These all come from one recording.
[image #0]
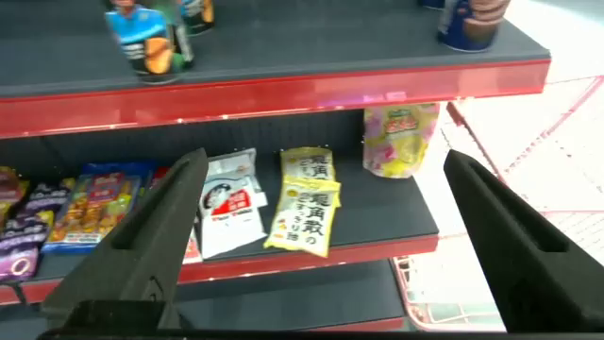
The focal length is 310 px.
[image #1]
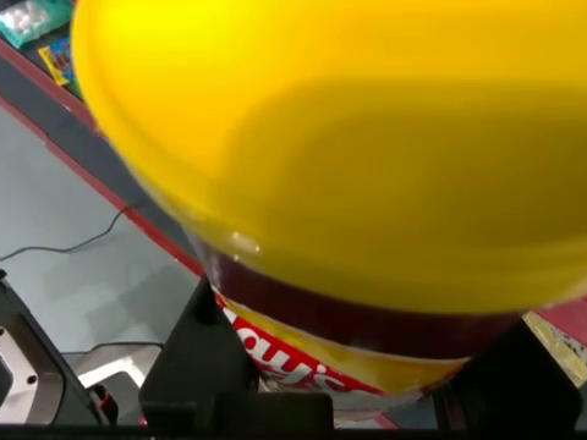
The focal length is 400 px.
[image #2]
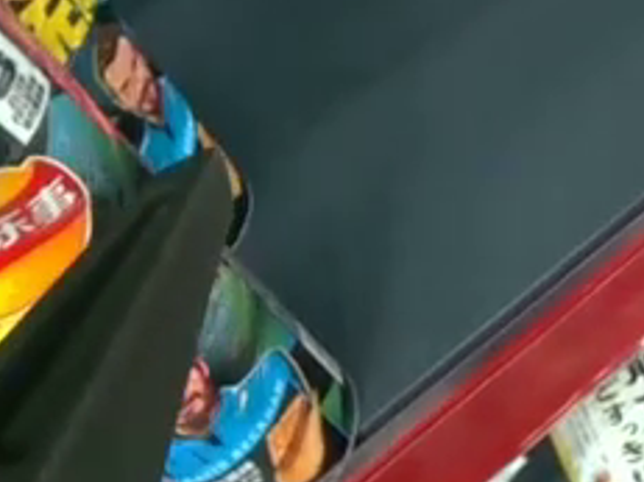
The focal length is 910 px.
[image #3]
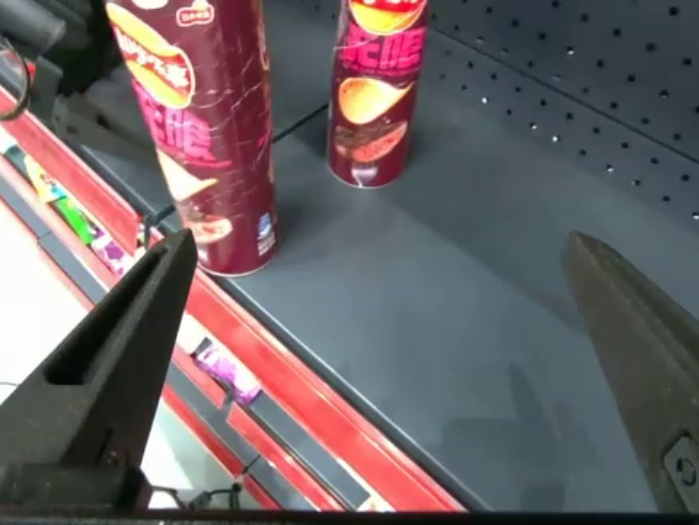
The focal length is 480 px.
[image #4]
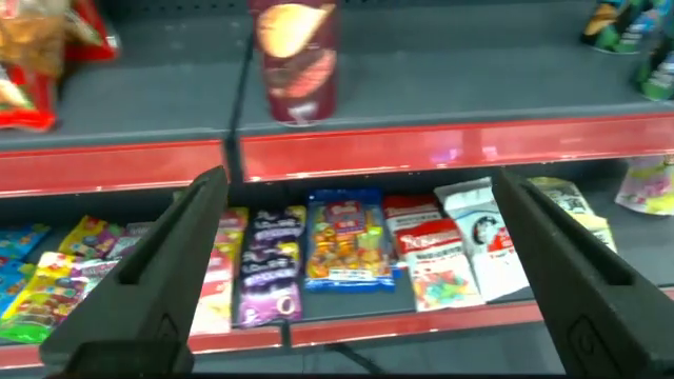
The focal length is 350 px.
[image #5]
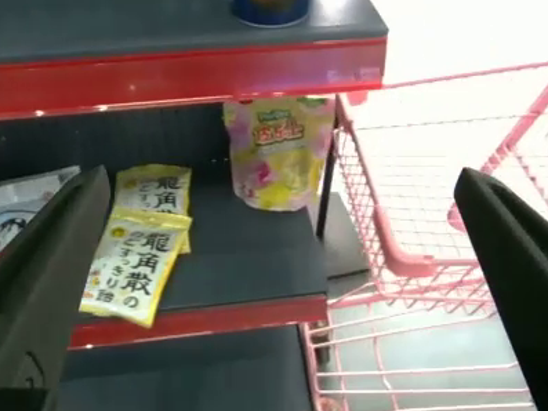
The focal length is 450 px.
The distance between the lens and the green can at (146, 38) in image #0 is 11.5 inches.
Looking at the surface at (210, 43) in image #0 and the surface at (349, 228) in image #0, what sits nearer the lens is the surface at (210, 43) in image #0.
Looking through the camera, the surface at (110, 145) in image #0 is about 29.8 inches away.
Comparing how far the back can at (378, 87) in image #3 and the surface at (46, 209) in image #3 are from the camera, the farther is the surface at (46, 209) in image #3.
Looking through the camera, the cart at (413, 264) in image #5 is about 18.7 inches away.
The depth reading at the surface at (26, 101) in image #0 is 12.5 inches.
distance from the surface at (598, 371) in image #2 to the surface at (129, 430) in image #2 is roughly 10.7 inches
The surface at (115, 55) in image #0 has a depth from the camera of 14.8 inches.
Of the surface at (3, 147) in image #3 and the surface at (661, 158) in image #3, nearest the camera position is the surface at (661, 158) in image #3.
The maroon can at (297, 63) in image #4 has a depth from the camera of 10.3 inches.
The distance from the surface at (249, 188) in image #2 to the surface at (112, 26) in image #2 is 4.0 inches.
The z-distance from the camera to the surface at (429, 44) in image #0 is 14.7 inches.
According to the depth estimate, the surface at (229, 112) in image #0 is 13.5 inches from the camera.
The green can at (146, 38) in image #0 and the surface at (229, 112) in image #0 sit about 4.1 inches from each other.
